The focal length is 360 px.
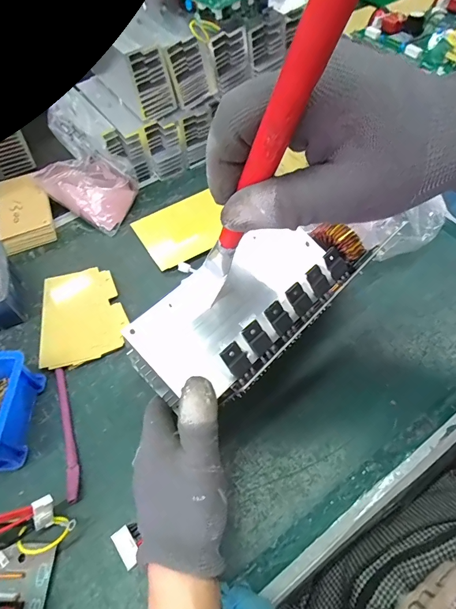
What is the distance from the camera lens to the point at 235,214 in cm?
16.8

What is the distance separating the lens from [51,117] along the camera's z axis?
494 millimetres

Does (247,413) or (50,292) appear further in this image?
(50,292)

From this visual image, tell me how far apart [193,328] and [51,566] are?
0.224m

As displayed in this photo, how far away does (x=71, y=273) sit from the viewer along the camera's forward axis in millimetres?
446

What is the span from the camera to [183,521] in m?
0.218

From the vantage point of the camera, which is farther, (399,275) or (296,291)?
(399,275)

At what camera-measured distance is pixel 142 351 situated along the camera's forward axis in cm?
24.5

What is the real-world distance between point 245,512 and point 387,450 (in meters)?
0.138

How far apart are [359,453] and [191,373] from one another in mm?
183

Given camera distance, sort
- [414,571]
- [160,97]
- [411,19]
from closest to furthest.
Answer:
[414,571] → [160,97] → [411,19]

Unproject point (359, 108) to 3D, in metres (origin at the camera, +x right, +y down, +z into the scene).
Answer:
(0.050, -0.075, 0.136)

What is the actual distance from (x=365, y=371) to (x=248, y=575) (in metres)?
0.209

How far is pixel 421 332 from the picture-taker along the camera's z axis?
38.7 centimetres

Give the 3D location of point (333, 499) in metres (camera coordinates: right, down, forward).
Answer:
(0.090, 0.166, 0.303)

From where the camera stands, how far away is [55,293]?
1.380ft

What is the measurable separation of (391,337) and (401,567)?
21.8 centimetres

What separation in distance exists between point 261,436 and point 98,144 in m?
0.425

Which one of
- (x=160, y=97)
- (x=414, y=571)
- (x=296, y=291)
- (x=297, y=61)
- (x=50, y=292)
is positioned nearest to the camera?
(x=297, y=61)

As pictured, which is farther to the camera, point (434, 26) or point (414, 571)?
point (434, 26)

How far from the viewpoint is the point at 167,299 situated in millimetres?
263

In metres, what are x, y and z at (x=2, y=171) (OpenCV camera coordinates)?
(-0.353, -0.208, 0.558)

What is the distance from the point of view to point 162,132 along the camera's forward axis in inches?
19.69
